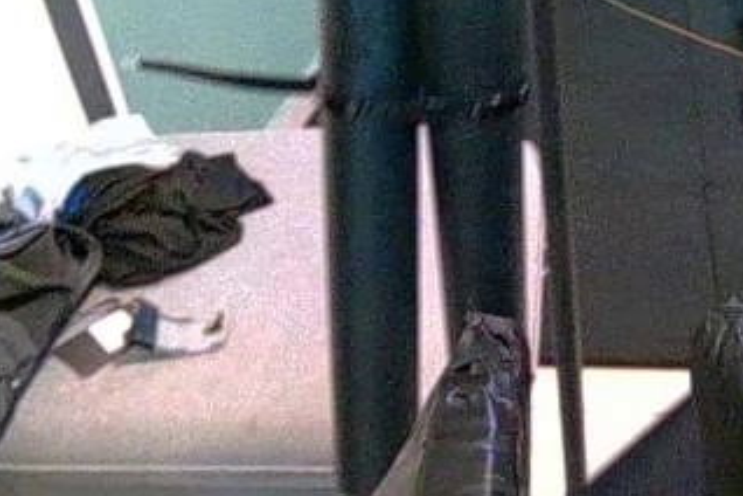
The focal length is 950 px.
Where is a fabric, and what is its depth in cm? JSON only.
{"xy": [160, 223], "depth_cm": 90.1}
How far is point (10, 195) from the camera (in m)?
0.94
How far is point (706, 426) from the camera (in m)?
0.09
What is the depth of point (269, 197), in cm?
98.7
